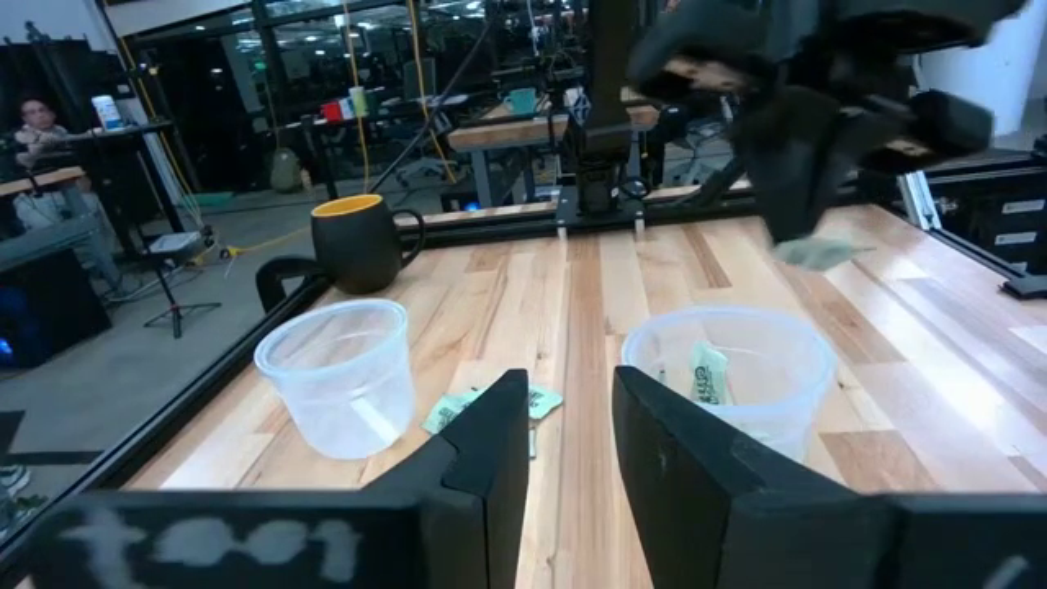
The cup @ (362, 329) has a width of 8.7 cm.
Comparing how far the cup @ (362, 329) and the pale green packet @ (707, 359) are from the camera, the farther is the cup.
